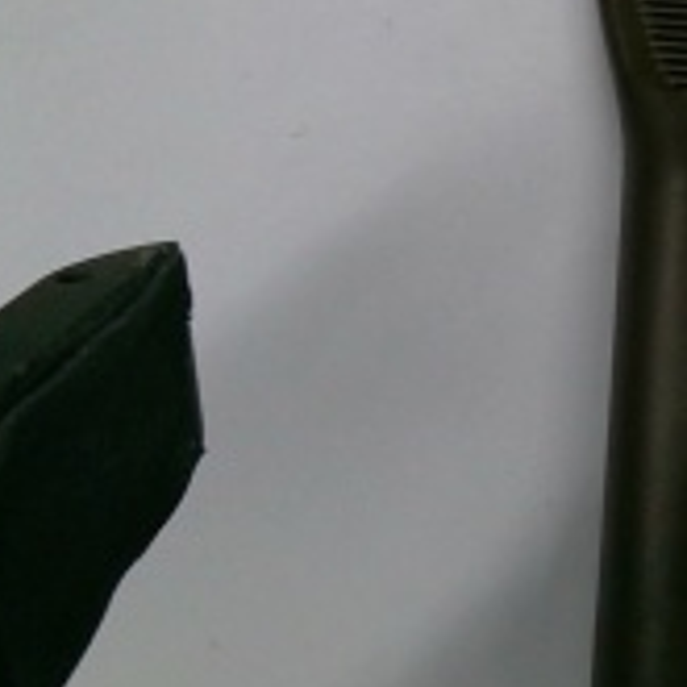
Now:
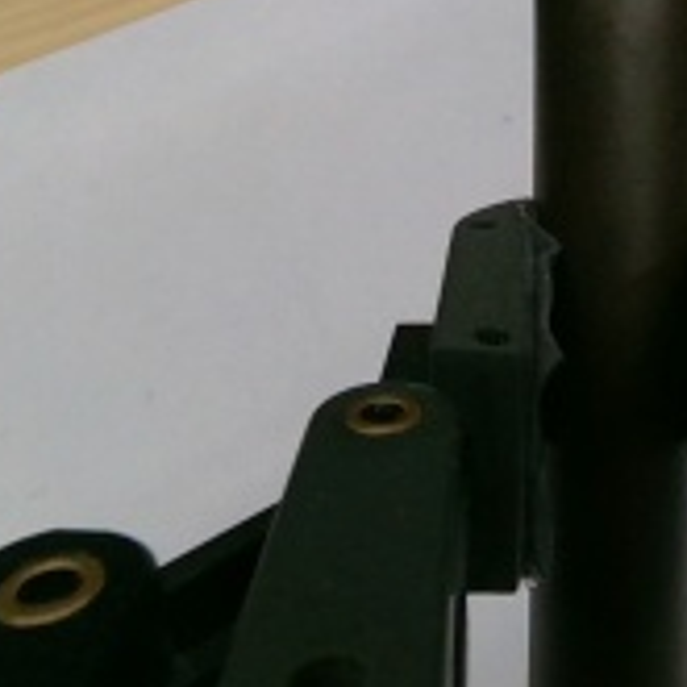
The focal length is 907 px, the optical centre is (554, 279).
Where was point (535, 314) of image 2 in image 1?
on the gripper
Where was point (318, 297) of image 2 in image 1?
out of view
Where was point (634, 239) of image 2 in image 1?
moved
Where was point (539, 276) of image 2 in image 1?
on the gripper
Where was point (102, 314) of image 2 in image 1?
out of view
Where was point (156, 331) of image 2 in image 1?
out of view
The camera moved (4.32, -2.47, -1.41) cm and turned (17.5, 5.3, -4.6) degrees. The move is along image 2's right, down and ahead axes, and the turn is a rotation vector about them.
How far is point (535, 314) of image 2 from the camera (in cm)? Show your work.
In image 1: it moves with the camera, so can't triangulate
Estimated depth ≈ 8.5 cm
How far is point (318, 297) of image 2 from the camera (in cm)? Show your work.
In image 1: out of view, so can't triangulate
Estimated depth ≈ 22.7 cm
